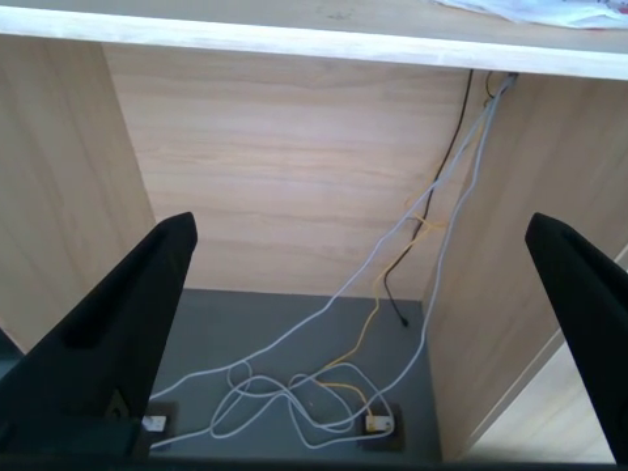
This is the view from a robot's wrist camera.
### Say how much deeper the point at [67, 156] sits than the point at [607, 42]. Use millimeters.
460

